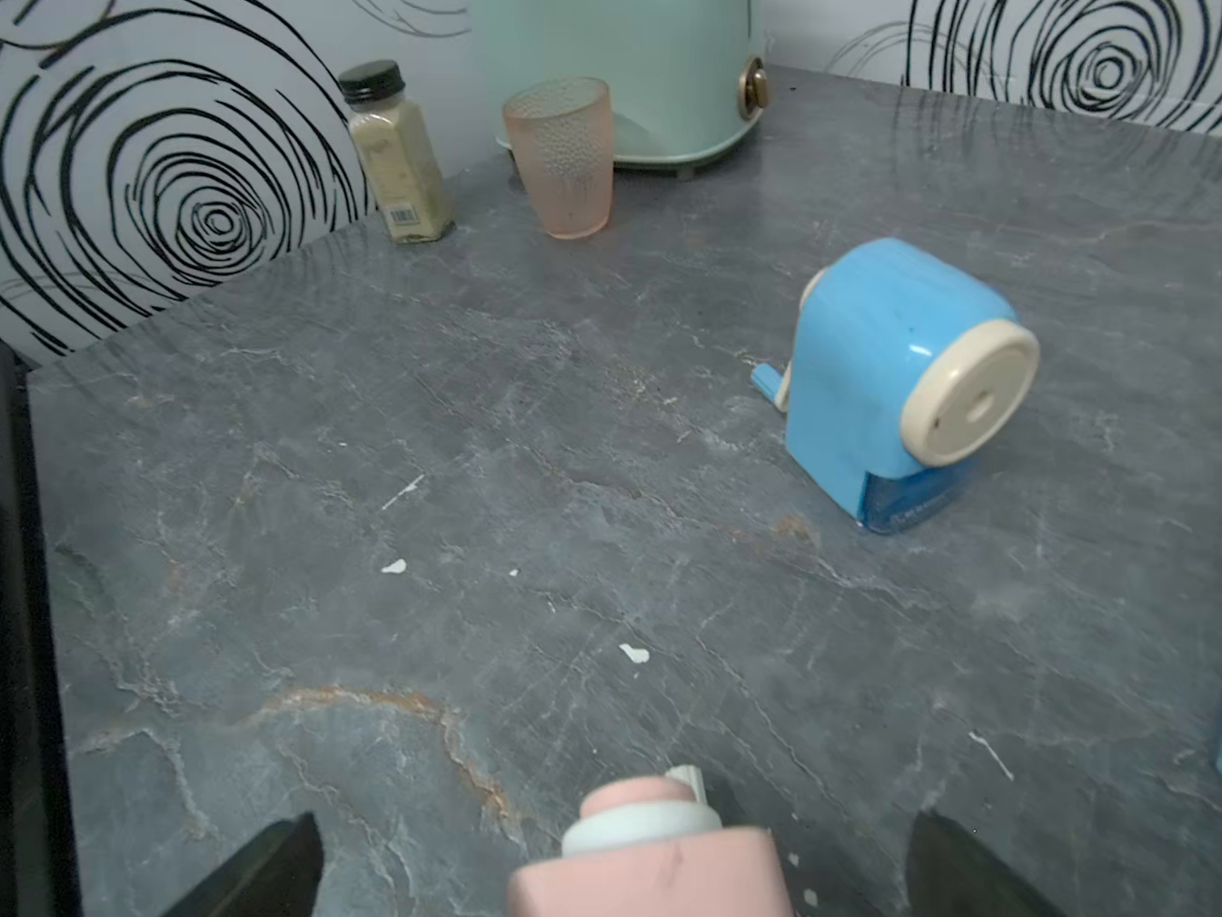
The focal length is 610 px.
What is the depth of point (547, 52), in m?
0.454
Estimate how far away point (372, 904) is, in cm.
18.6
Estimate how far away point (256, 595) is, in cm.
27.3
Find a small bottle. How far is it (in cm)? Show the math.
Pixel: (392, 141)
Endpoints: (362, 164), (430, 141)
Apparent span = √((430 - 362)² + (164 - 141)²) = 72 px
Real span ≈ 5.1 cm
Depth = focal length × real span / apparent span = 610 × 5.1 / 72 = 43.2 cm
